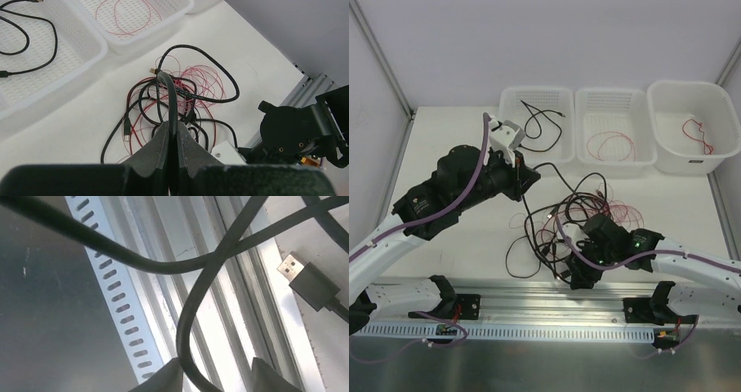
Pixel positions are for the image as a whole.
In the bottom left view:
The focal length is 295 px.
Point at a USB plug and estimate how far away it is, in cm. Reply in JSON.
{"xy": [310, 282], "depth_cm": 19.0}
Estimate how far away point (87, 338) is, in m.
0.302
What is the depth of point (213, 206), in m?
0.213
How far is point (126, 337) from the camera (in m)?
0.278
